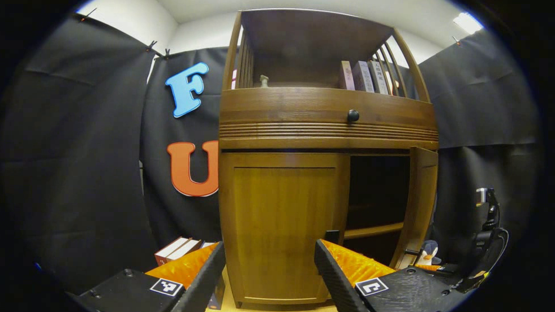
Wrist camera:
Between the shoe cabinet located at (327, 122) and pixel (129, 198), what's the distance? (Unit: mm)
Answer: 904 millimeters.
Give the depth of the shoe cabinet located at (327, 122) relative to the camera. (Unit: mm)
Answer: 369 millimeters.
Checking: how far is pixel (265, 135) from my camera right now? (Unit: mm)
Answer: 368 millimeters.
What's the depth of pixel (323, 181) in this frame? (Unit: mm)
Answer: 369 millimeters.
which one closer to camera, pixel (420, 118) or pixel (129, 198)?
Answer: Pixel (420, 118).
